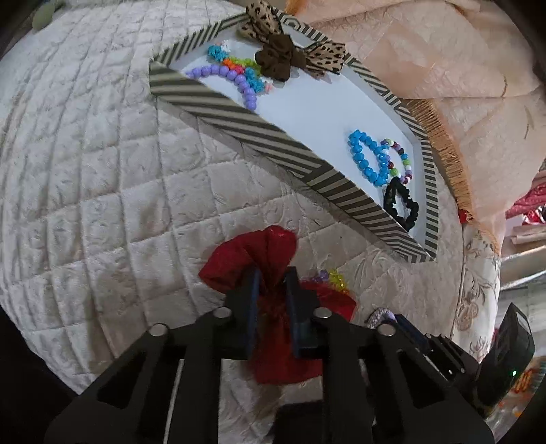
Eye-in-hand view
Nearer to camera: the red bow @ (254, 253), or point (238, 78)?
The red bow @ (254, 253)

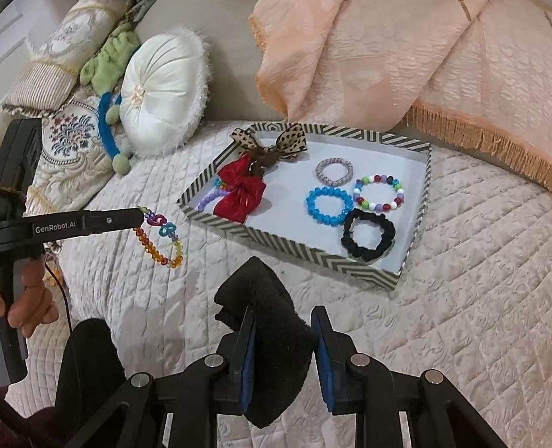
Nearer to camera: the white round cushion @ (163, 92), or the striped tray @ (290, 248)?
The striped tray

